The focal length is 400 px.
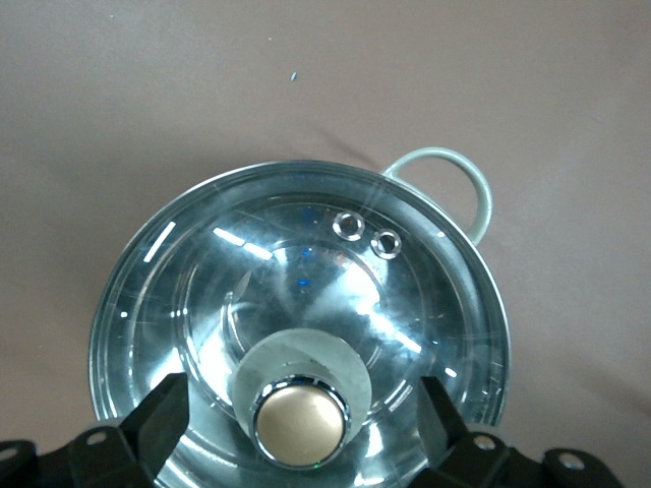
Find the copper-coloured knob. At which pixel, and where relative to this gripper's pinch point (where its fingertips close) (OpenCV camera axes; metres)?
(301, 421), offset (-0.001, 0.012, 0.004)

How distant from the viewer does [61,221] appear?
1.109 feet

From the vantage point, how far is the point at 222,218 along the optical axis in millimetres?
227

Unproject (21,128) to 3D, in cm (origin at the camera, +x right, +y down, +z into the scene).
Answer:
(-25.7, -10.0, 32.8)

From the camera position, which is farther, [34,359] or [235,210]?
[34,359]

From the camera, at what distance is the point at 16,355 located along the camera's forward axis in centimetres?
35.1

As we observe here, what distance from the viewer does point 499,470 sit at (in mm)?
95

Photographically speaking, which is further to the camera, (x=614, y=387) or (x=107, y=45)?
(x=614, y=387)

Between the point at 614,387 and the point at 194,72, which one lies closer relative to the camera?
the point at 194,72

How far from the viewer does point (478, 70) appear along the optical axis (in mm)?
338

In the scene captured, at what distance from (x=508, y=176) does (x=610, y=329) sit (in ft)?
0.594

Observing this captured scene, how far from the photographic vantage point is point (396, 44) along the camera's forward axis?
13.07 inches

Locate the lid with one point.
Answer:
(305, 264)

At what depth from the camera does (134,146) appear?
333 millimetres

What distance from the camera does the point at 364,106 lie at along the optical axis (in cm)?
33.7

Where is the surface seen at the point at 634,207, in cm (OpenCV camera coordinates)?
(28.1, -3.7, 35.9)

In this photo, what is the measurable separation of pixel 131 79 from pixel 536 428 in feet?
1.605

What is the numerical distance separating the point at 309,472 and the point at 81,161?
30.6 centimetres

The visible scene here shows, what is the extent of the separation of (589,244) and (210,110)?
0.361 metres
